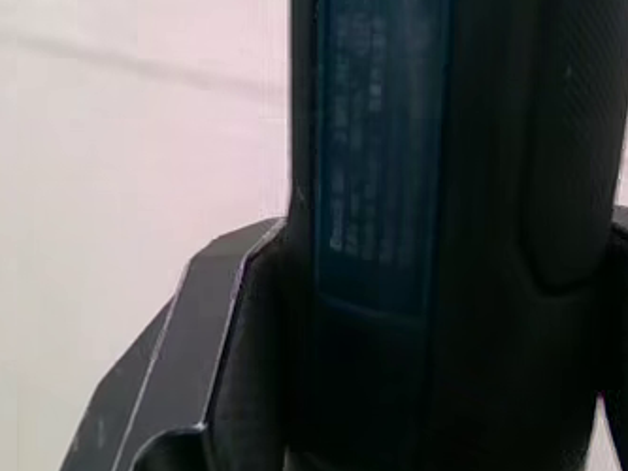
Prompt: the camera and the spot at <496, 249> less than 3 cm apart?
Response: No.

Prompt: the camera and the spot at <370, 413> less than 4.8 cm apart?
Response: No.

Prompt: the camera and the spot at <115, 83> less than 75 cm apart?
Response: Yes.

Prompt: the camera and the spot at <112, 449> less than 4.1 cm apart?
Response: No.

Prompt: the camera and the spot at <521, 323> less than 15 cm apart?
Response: Yes.

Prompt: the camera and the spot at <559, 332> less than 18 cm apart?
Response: Yes.

